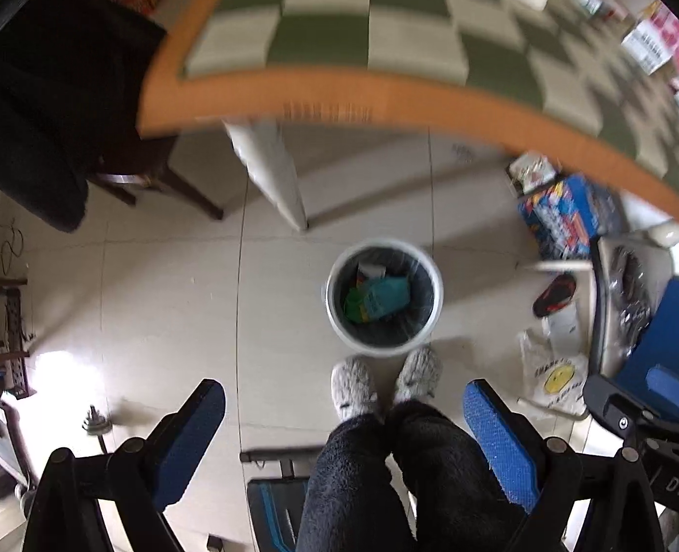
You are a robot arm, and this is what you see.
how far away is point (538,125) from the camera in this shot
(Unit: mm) Roughly 185 mm.
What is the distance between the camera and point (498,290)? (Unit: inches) I'd say 35 in.
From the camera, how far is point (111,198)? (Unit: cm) 90 cm or so.
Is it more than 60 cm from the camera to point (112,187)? yep
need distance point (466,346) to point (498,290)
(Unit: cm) The distance is about 22 cm.
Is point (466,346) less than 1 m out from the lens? yep
